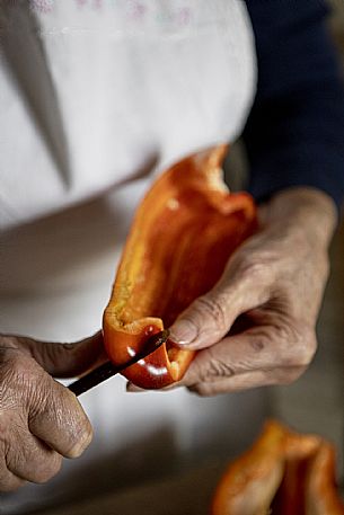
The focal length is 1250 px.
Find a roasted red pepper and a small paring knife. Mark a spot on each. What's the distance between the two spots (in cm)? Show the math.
Roasted red pepper: at (173, 260), depth ≈ 72.0 cm
Small paring knife: at (116, 369), depth ≈ 60.9 cm
Gap in the image plane ≈ 5.9 cm
Depth gap = 72.0 - 60.9 = 11.1 cm
Straight-line distance = √(gap in the image plane² + depth gap²) = √(5.9² + 11.1²) = 12.6 cm
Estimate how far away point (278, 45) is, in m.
0.926
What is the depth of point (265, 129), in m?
0.975
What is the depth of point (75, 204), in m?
0.783
